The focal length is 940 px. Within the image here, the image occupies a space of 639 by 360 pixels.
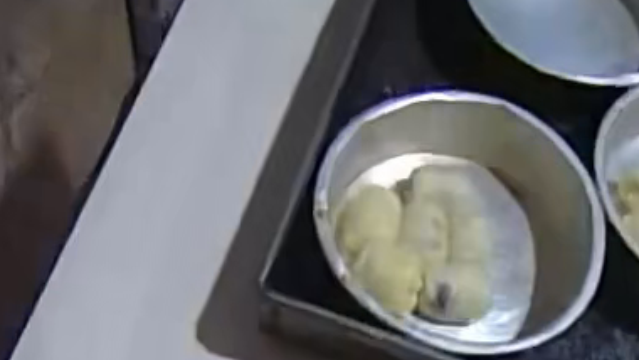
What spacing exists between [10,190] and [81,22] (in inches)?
14.65

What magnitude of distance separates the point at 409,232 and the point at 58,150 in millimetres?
781

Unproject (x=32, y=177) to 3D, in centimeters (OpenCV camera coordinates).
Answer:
(-36.5, -0.3, 119.3)

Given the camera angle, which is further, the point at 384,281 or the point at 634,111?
the point at 634,111

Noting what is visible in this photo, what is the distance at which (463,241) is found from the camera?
1.710ft

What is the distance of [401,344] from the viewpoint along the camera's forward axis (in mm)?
455

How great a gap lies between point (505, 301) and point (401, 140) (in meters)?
0.11

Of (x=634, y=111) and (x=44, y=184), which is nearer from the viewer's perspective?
(x=634, y=111)

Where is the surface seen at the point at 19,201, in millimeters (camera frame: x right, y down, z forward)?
(-377, 26, 1179)

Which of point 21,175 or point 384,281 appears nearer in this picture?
point 384,281

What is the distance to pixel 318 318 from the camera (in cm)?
45.4

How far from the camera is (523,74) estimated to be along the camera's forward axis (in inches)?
22.62

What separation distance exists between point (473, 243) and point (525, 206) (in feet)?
0.25

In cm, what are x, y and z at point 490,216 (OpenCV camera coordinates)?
(10.0, 2.1, 55.3)

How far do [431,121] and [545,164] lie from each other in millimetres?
72

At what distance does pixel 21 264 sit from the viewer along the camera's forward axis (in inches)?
45.84

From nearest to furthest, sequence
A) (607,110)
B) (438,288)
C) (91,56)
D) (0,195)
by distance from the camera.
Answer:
1. (438,288)
2. (607,110)
3. (0,195)
4. (91,56)

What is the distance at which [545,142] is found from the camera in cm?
55.1

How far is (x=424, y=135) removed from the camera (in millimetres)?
563

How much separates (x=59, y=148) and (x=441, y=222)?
79.6 cm

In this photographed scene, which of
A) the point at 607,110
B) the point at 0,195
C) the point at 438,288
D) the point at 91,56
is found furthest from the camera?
the point at 91,56

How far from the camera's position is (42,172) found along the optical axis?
3.928 ft

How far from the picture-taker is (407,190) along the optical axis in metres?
0.54
